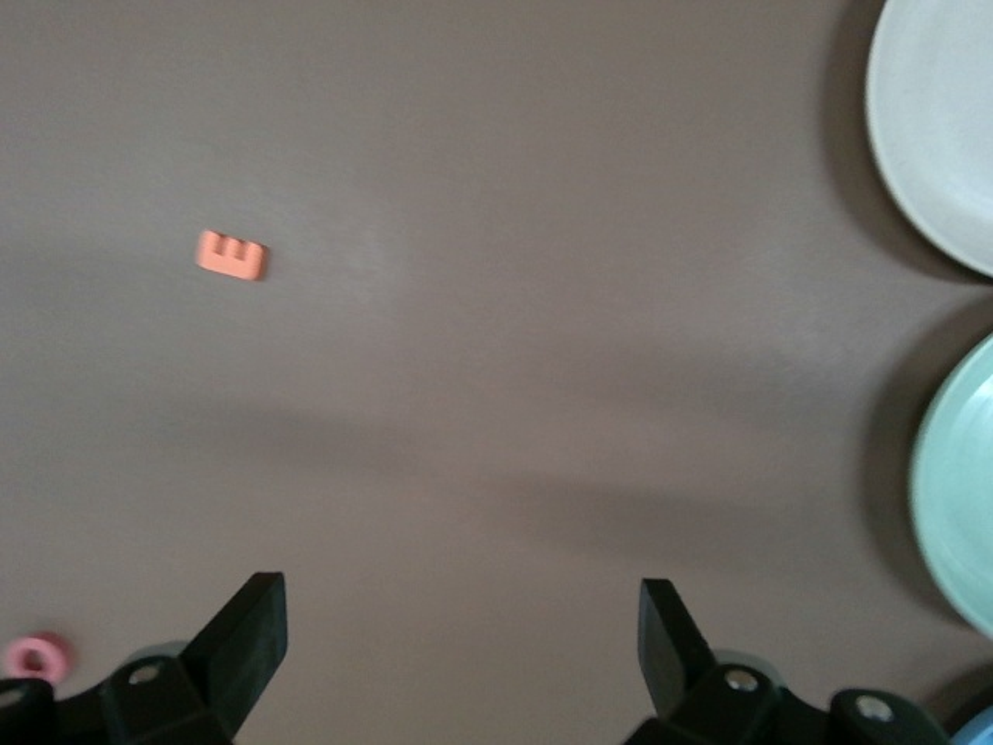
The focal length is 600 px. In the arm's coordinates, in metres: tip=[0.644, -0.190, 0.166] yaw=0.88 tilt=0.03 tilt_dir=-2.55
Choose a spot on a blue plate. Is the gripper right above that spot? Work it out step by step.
Blue plate: at (953, 453)
Spot straight below the gripper: (491, 465)
Error right in the picture ≈ 0.249 m
Error up in the picture ≈ 0.005 m
Picture right, in the arm's axes = (cos(yaw), sin(yaw)) = (cos(0.88), sin(0.88)) = (0.637, 0.771)
Picture up, in the arm's axes = (-sin(yaw), cos(yaw)) = (-0.771, 0.637)
Move = error right * picture right + error up * picture up = 0.249 * (0.637, 0.771) + 0.005 * (-0.771, 0.637) = (0.155, 0.195) m
Goal = tip + move = (0.644, -0.190) + (0.155, 0.195) = (0.799, 0.005) m
Distance to move = sqrt(0.155^2 + 0.195^2) = 0.249 m
Lined up (within 0.02 m)? 0.249 >= 0.02, so no
